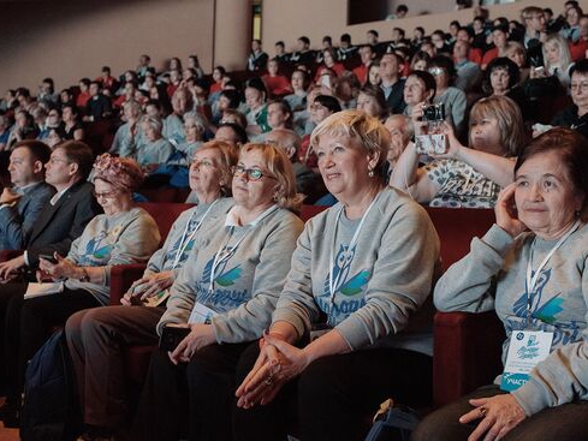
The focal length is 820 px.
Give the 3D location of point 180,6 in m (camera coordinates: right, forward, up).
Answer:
(-1.84, 13.39, 3.49)

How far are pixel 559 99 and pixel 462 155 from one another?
2.85 meters

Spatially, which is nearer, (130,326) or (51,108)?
(130,326)

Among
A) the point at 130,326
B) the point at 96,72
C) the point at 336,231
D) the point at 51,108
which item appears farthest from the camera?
the point at 96,72

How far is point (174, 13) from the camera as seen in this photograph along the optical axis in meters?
13.4

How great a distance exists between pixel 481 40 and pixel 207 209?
6116 mm

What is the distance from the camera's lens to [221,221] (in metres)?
2.61

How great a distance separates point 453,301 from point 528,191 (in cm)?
29

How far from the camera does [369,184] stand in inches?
83.0

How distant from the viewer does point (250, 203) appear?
246 centimetres

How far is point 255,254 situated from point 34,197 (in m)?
1.81

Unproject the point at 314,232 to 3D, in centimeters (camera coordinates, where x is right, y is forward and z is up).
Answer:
(5, 218, -3)

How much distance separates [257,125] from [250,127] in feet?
0.62

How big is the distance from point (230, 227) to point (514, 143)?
895mm

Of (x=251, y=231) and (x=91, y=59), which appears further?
(x=91, y=59)

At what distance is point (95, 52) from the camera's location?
44.5 feet

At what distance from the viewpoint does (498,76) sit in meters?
4.90

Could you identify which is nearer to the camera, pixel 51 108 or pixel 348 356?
pixel 348 356

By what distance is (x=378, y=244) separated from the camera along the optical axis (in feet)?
6.61

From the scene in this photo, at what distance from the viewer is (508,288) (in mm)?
1763

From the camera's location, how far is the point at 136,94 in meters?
9.14

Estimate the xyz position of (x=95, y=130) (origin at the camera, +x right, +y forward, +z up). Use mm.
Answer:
(-2104, 8717, 956)

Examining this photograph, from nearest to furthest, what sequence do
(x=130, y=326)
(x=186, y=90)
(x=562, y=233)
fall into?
(x=562, y=233), (x=130, y=326), (x=186, y=90)
